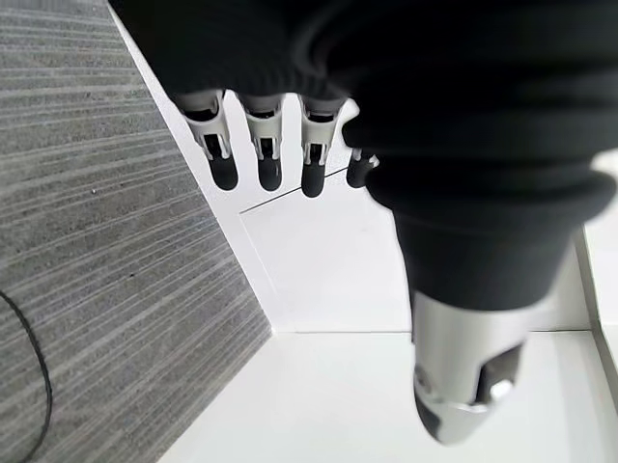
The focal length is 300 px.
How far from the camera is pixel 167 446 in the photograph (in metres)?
0.64

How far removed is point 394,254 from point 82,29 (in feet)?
2.78

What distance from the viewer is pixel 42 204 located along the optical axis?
56.5cm

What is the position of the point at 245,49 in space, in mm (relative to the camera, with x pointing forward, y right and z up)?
(66, -14, 43)

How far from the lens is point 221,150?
14.9cm

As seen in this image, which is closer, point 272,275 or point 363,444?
point 363,444

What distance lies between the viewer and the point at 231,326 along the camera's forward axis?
0.82 meters

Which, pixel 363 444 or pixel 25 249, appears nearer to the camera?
pixel 363 444

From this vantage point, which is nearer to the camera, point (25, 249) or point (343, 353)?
point (25, 249)

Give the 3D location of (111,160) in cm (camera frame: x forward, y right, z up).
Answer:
(67.4, -44.0, 19.7)

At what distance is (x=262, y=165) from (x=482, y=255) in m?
0.15

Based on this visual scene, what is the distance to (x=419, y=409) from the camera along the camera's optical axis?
3.33 inches

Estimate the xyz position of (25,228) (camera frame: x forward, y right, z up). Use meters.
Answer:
(0.539, -0.506, 0.038)

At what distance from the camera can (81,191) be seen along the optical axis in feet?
2.03

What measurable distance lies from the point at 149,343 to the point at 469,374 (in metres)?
0.73

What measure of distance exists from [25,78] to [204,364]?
2.283 feet

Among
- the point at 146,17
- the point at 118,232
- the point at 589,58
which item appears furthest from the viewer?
the point at 118,232

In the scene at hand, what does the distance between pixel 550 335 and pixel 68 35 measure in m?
1.11

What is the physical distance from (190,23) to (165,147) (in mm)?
825

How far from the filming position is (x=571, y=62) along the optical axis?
4.0 cm

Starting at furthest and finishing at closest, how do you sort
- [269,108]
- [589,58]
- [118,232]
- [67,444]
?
1. [118,232]
2. [67,444]
3. [269,108]
4. [589,58]

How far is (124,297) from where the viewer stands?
63.9 cm

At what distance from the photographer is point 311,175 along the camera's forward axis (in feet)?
0.56
